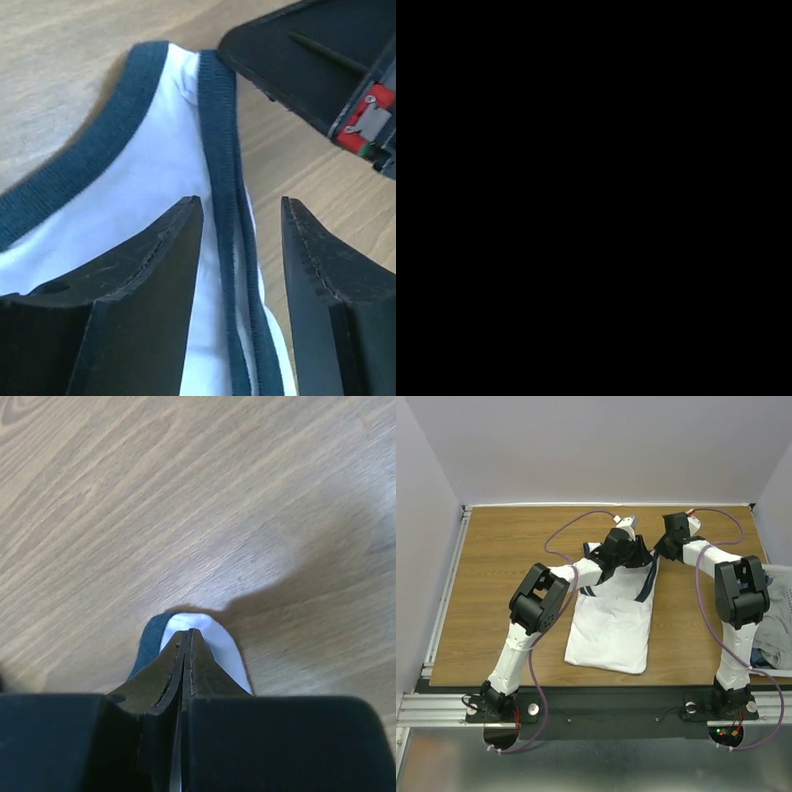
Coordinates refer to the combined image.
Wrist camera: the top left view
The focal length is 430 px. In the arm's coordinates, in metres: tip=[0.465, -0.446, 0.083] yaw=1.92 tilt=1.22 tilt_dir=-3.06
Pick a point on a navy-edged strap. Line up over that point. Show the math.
Navy-edged strap: pixel (222, 142)
Going straight down, the gripper lands at: (209, 211)
Gap right in the image ≈ 0.020 m
Gap up in the image ≈ 0.037 m
Image right, in the arm's axes = (cos(yaw), sin(yaw)) = (cos(1.92), sin(1.92)) = (-0.342, 0.940)
Image up, in the arm's axes = (-sin(yaw), cos(yaw)) = (-0.940, -0.342)
Move = gap right × image right + gap up × image up = 0.020 × (-0.342, 0.940) + 0.037 × (-0.940, -0.342) = (-0.042, 0.006) m
Target = tip + move = (0.465, -0.446) + (-0.042, 0.006) = (0.423, -0.440) m
Distance to move = √((-0.042)² + 0.006²) = 0.042 m
Lined up already (within 0.02 m)? 0.042 ≥ 0.02, so no
